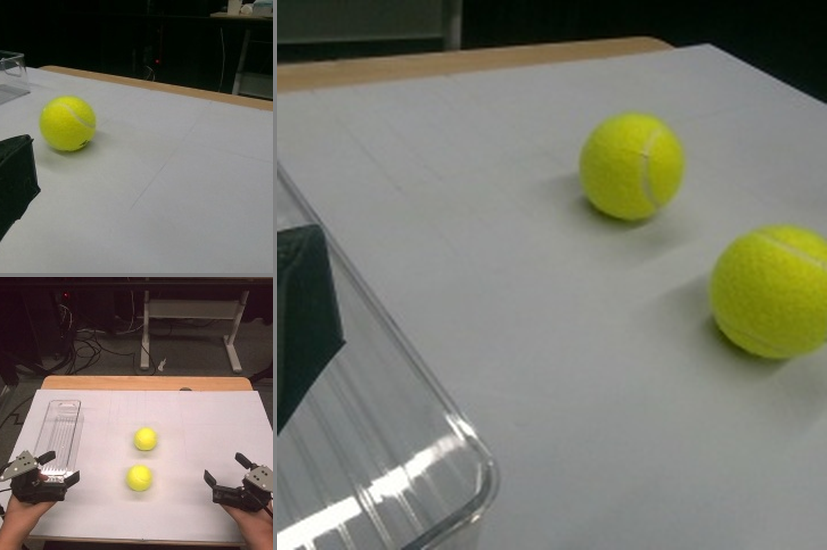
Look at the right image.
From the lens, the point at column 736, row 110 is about 53 cm away.
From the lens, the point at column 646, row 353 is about 25 cm away.
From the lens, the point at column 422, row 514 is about 18 cm away.
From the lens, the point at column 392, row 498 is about 18 cm away.
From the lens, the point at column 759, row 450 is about 22 cm away.
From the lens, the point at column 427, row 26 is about 176 cm away.
